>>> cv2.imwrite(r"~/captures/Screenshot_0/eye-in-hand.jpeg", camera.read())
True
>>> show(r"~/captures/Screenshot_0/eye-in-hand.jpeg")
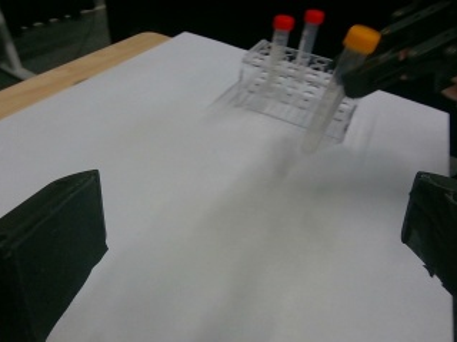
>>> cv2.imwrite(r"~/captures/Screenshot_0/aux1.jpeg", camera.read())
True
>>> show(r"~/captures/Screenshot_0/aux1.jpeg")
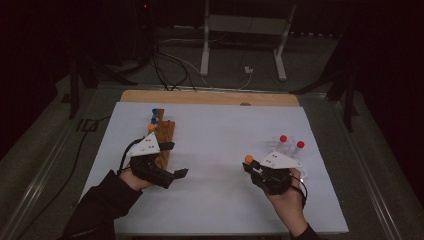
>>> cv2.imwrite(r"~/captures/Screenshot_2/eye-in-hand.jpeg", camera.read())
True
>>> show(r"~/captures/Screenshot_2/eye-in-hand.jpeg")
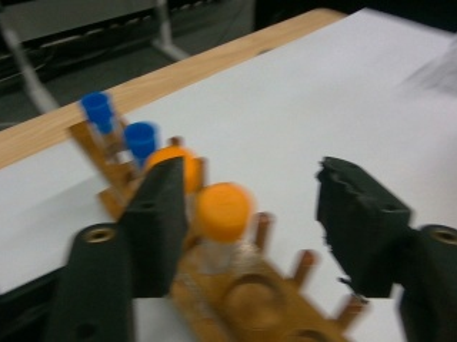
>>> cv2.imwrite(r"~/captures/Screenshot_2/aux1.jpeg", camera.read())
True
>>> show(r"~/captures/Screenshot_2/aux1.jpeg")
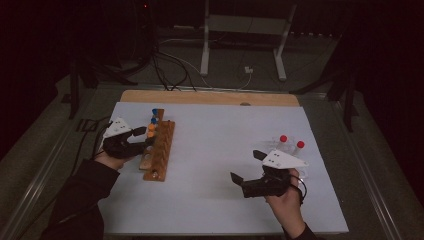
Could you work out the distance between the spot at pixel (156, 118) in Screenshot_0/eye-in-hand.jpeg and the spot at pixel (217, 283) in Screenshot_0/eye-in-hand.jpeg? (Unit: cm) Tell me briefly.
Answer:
Straight line: 23.6 centimeters.
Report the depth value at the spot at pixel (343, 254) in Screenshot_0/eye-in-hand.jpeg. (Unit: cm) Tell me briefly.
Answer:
That's 27.9 centimeters.
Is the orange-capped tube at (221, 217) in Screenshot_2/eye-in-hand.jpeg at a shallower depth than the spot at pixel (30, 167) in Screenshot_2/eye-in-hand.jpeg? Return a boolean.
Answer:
true
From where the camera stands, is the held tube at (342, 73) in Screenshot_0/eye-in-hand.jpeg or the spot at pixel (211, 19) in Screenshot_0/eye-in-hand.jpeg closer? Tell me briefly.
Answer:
I'd say the held tube at (342, 73) in Screenshot_0/eye-in-hand.jpeg.
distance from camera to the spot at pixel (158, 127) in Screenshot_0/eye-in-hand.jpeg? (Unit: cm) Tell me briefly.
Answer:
About 38.9 centimeters.
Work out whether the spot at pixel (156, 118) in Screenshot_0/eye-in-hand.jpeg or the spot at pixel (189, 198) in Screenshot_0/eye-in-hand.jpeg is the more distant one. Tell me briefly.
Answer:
It would be the spot at pixel (156, 118) in Screenshot_0/eye-in-hand.jpeg.
